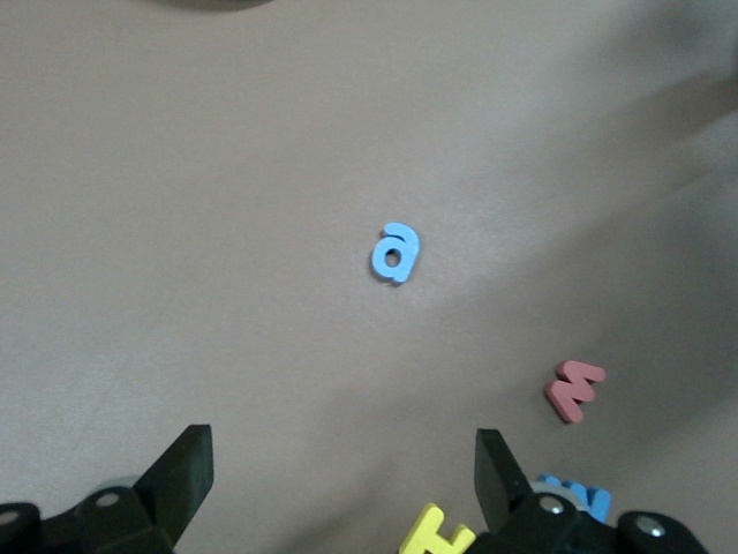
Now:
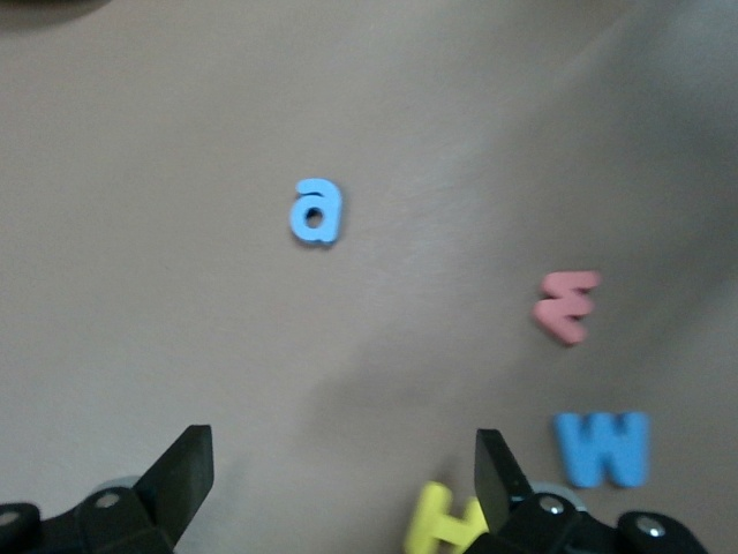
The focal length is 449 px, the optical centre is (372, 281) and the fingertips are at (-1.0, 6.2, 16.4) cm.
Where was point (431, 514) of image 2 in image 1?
[426, 531]
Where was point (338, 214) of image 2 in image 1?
[413, 260]
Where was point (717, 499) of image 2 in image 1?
out of view
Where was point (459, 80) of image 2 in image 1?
[541, 174]
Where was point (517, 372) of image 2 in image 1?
[520, 432]
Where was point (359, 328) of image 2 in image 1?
[403, 361]
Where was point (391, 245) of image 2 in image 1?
[449, 298]
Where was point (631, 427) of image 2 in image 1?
[597, 502]
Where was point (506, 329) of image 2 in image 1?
[521, 395]
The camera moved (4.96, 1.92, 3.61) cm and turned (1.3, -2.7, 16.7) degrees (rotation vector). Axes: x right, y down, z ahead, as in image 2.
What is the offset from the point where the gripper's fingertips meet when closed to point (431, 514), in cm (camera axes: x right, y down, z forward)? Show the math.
In image 1: (426, 531)
Lens distortion: small
With the camera's turn undone = (426, 531) rotated by (-1.3, 2.7, -16.7) degrees = (521, 517)
Shift in x = 521 − 431 = 90 px
Pixels from centre = 521 − 372 = 149 px
Depth = (focal length × move right − pixels from centre × move ahead) / shift = (449 × 4.96 − 149 × 3.61) / 90 = (2227.04 − 537.89) / 90 = 1689.15 / 90 = 18.8 cm
Right of the camera = (x − centre x) × depth / focal length = (431 − 372) × 18.8 / 449 = 2.5 cm
Down from the camera = (y − centre y) × depth / focal length = (514 − 281) × 18.8 / 449 = 9.8 cm
From the fingertips = (right, down, depth) − fingertips = (2.5, 9.8, 18.8) − (-1.0, 6.2, 16.4) = (3.5, 3.6, 2.4) cm
If I closed now, would that point be between the fingertips? no
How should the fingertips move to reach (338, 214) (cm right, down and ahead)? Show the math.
In image 1: (413, 260)
Lens distortion: small
With the camera's turn undone = (413, 260) rotated by (-1.3, 2.7, -16.7) degrees = (428, 256)
Shift in x = 428 − 338 = 90 px
Pixels from centre = 428 − 372 = 56 px
Depth = (focal length × move right − pixels from centre × move ahead) / shift = (449 × 4.96 − 56 × 3.61) / 90 = (2227.04 − 202.16) / 90 = 2024.88 / 90 = 22.5 cm
Right of the camera = (x − centre x) × depth / focal length = (338 − 372) × 22.5 / 449 = -1.7 cm
Down from the camera = (y − centre y) × depth / focal length = (214 − 281) × 22.5 / 449 = -3.4 cm
From the fingertips = (right, down, depth) − fingertips = (-1.7, -3.4, 22.5) − (-1.0, 6.2, 16.4) = (-0.7, -9.6, 6.1) cm
If I closed now, would that point be between the fingertips? no
